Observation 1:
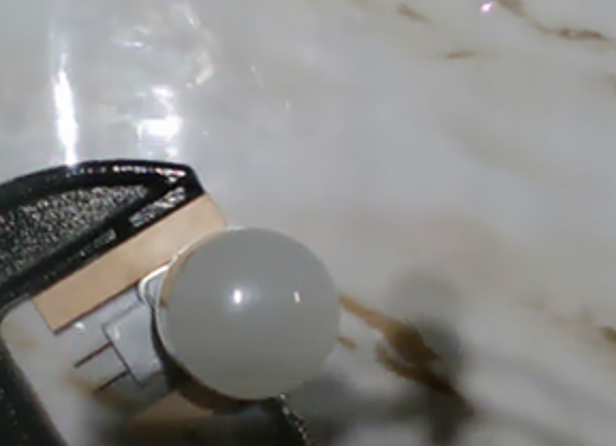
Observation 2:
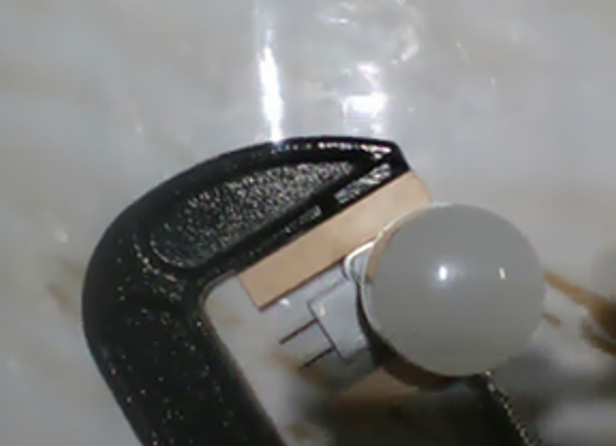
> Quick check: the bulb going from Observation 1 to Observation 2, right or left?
Right
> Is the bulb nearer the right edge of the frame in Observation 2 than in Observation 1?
Yes
